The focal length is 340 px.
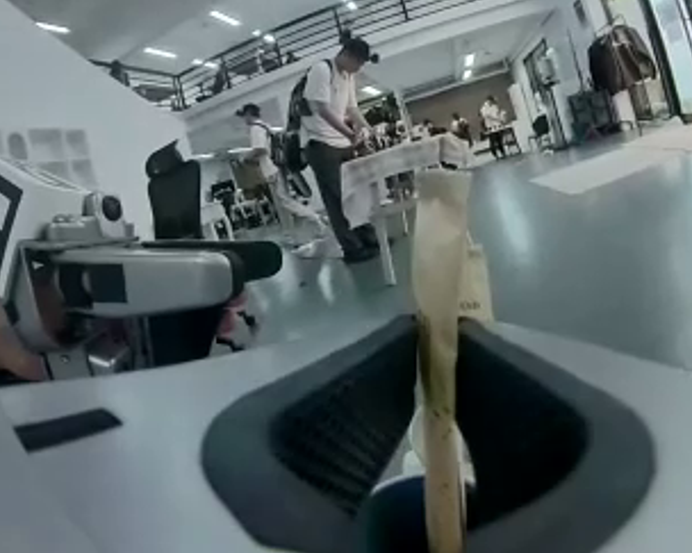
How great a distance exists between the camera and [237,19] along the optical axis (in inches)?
266.74

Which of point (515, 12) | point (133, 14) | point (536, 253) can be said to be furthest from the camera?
point (133, 14)

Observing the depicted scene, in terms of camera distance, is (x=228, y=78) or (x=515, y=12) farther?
(x=228, y=78)

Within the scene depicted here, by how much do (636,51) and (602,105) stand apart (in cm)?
123.3

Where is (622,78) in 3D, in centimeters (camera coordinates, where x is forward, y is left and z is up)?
(258.5, -310.6, 206.2)

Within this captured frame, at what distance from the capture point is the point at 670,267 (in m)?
1.003

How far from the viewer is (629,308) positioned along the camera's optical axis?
980 mm

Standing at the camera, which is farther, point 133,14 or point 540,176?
point 133,14

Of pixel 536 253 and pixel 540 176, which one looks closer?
pixel 536 253

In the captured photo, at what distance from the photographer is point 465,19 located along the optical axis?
4222 millimetres

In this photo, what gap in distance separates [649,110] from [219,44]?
31.507 ft

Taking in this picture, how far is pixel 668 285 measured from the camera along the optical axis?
947 millimetres

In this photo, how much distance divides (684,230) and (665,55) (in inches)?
121.77

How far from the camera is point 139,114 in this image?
152.27 inches

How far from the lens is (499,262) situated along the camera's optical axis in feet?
5.826

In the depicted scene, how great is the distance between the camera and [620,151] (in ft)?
8.740

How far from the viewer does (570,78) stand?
3864mm

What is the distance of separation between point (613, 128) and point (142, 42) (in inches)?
392.52

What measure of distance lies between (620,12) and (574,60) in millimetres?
1053

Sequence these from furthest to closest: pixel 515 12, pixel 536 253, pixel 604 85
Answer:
1. pixel 515 12
2. pixel 604 85
3. pixel 536 253

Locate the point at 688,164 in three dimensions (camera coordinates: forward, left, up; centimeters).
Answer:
(159.7, -241.6, 60.5)

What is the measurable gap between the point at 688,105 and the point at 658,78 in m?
0.582

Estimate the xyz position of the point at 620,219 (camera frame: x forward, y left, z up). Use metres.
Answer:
(1.523, -1.507, 0.218)
